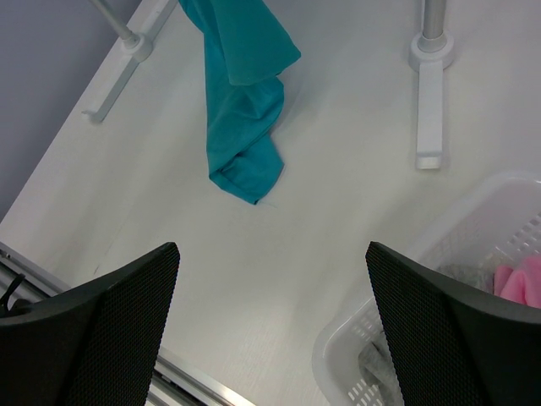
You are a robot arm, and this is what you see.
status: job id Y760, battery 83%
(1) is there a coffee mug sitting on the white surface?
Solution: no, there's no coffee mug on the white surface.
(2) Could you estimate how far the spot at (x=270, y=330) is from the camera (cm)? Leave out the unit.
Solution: 40.6
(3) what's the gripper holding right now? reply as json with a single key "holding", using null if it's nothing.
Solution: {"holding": null}
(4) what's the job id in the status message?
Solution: the job id is Y760.
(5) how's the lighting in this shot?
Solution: fairly dim and soft
